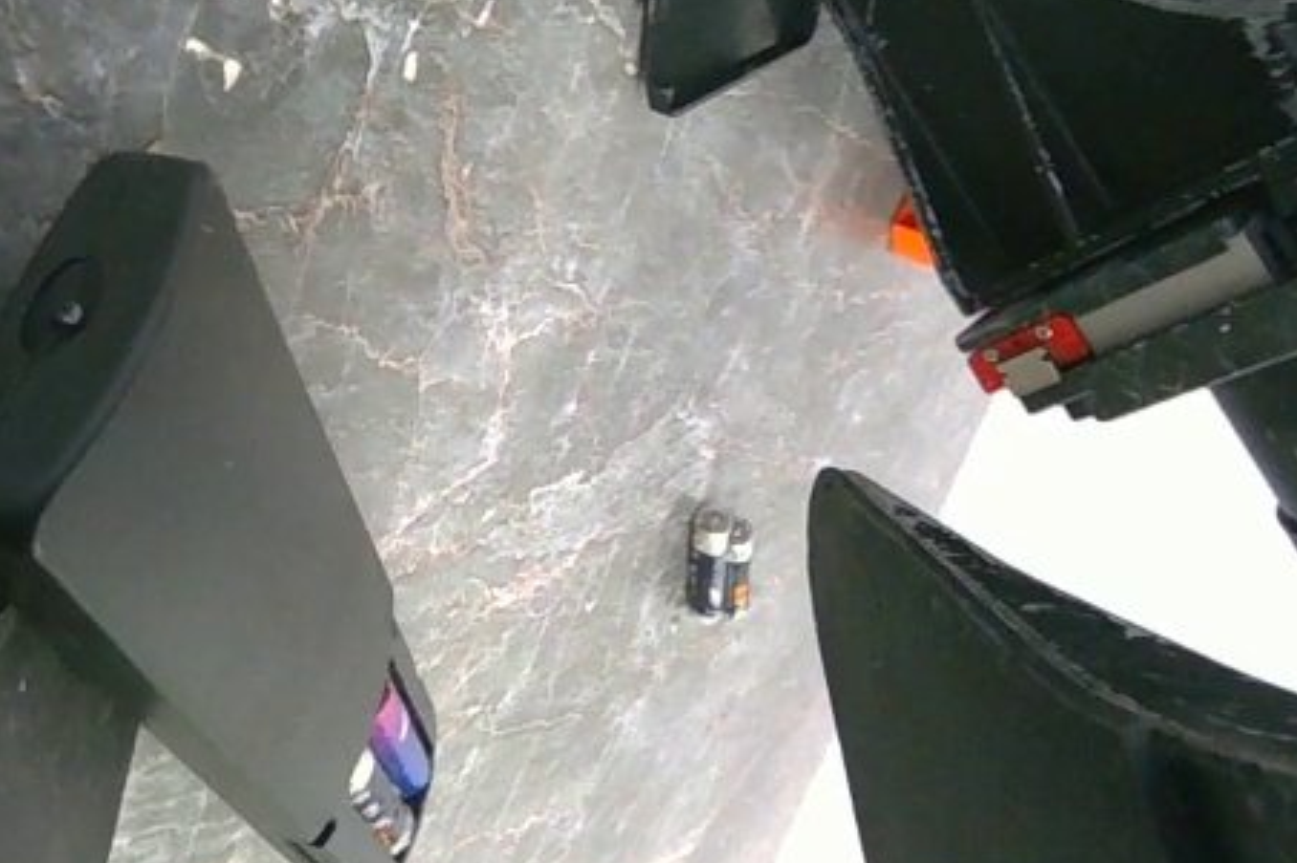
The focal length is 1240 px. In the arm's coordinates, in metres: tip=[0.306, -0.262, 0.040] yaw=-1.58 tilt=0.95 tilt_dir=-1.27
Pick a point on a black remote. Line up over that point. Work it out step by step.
Black remote: pixel (179, 491)
Where the gripper would land: (277, 401)
Error right in the picture ~ -0.038 m
Error up in the picture ~ 0.029 m, ignoring height (the point only appears below the landing spot because of the viewpoint)
Picture right, in the arm's axes = (cos(yaw), sin(yaw)) = (cos(-1.58), sin(-1.58)) = (-0.009, -1.000)
Picture up, in the arm's axes = (-sin(yaw), cos(yaw)) = (1.000, -0.009)
Move = error right * picture right + error up * picture up = -0.038 * (-0.009, -1.000) + 0.029 * (1.000, -0.009) = (0.029, 0.038) m
New position = tip + move = (0.306, -0.262) + (0.029, 0.038) = (0.335, -0.224) m
Distance to move = sqrt(0.029**2 + 0.038**2) = 0.048 m
Lined up before the move (within 0.02 m)? 0.048 >= 0.02, so no
